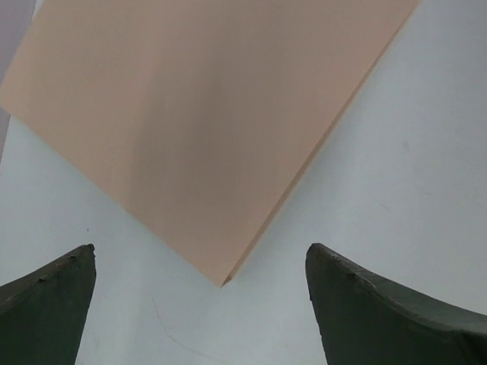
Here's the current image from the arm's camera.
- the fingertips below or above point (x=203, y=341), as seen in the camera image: above
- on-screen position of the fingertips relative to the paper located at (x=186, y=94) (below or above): below
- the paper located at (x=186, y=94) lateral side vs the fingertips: left
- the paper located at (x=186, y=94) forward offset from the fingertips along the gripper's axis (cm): 19
